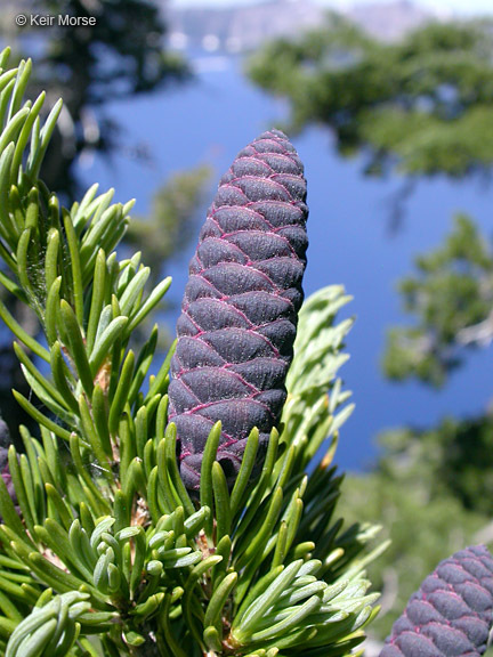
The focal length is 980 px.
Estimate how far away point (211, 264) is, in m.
0.135
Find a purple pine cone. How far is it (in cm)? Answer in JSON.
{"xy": [241, 308], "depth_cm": 13.4}
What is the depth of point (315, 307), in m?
0.160
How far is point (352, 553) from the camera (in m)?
0.148
